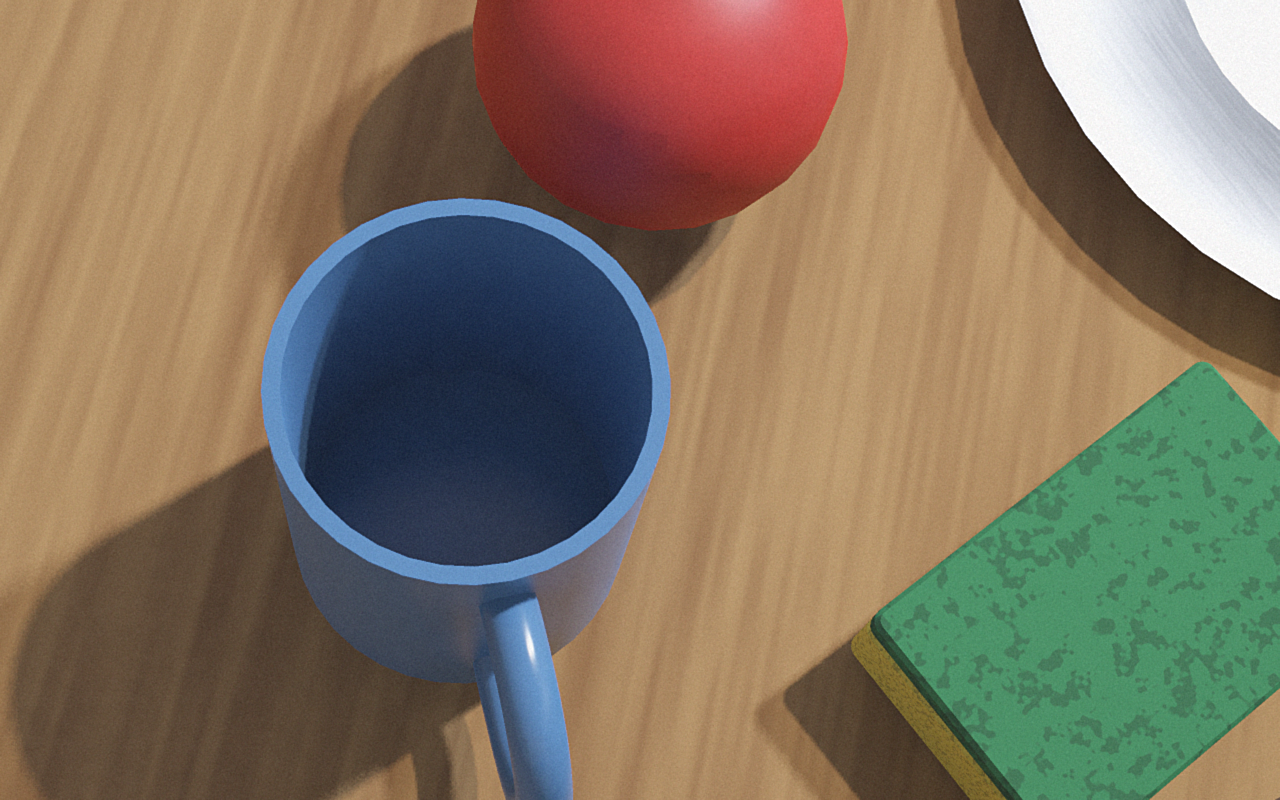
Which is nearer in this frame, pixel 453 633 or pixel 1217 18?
pixel 453 633

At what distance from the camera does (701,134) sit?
1.279ft

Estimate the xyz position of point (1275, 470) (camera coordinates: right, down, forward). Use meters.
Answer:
(0.126, 0.014, 0.412)

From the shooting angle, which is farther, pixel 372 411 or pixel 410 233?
pixel 372 411

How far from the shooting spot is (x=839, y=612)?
0.42m

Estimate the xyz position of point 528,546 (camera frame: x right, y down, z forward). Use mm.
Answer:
(-22, 29, 415)

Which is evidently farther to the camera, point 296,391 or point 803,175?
point 803,175

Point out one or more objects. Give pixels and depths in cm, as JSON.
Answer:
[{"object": "mug", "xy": [467, 451], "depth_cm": 42.0}]

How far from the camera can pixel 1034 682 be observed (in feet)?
1.29

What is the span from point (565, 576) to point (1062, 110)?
18.5cm

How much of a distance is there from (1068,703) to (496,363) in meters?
0.13

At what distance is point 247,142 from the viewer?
44.1 centimetres

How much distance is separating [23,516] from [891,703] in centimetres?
17.7

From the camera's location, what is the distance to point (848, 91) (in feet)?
1.51

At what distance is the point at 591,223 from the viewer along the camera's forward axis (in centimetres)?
44.3

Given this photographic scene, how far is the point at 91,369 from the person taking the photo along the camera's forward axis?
422 mm

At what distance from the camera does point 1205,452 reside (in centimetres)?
41.2
